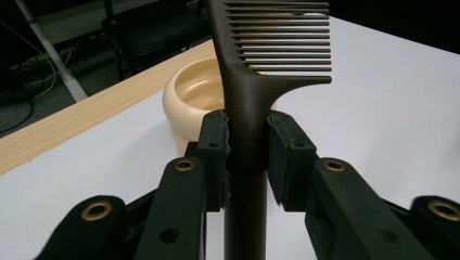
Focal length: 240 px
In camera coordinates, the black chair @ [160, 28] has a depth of 1005 millimetres.
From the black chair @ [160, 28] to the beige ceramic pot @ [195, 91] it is 884 millimetres.
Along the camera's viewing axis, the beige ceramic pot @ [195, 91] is 258 millimetres out.
